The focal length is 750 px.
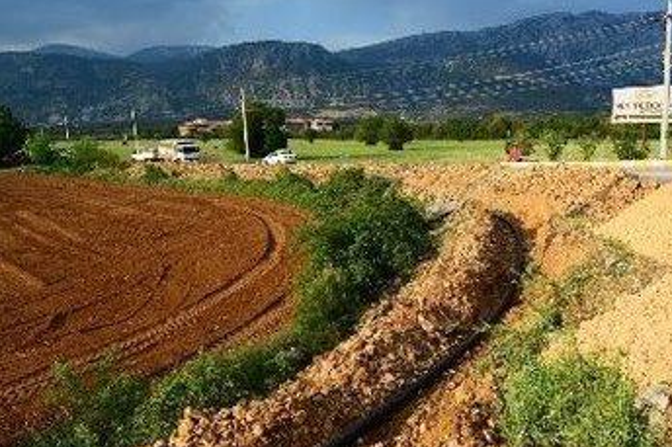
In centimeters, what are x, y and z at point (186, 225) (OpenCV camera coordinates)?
(-502, 7, 2661)

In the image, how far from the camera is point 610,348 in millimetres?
8833

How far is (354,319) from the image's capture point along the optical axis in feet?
45.4

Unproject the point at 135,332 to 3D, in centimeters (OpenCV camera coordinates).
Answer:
(-358, 199, 1426)

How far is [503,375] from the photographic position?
9789 millimetres

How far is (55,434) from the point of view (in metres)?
9.88

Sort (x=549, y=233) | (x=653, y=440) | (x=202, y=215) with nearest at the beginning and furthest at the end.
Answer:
(x=653, y=440) < (x=549, y=233) < (x=202, y=215)

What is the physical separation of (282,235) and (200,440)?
14.6m

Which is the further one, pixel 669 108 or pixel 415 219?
pixel 669 108

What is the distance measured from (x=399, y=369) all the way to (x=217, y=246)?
40.6 ft

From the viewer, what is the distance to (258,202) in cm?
3236

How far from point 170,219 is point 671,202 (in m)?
18.8

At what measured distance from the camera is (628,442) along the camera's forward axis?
22.9ft

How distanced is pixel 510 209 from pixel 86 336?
12395 mm

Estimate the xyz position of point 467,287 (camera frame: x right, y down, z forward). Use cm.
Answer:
(242, 118, 1357)

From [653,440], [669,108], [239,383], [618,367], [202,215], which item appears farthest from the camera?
[669,108]

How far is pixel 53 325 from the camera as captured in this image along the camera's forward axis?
1524 cm

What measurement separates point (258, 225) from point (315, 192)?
17.8 feet

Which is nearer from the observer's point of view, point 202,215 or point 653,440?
point 653,440

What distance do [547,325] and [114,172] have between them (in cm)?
4357

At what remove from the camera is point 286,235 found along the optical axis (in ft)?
76.2

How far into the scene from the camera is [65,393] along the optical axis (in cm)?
1086

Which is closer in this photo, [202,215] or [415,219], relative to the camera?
[415,219]
